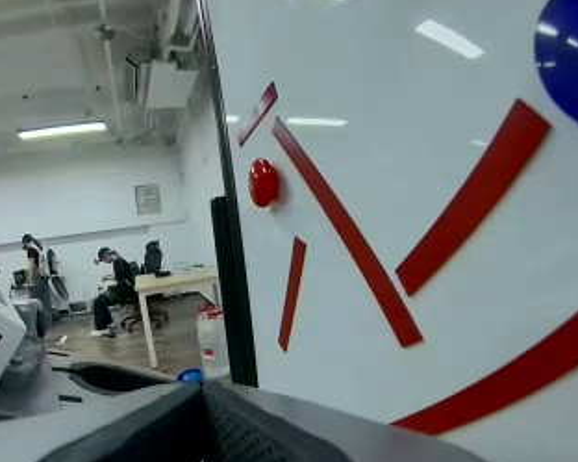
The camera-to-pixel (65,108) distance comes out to 2.76 metres.
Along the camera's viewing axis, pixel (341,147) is 0.12 metres out.
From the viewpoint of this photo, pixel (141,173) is 3.68 metres away.
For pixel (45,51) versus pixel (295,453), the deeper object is pixel (45,51).
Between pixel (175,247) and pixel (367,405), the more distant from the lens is pixel (175,247).
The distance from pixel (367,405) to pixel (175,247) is 4.15 metres.
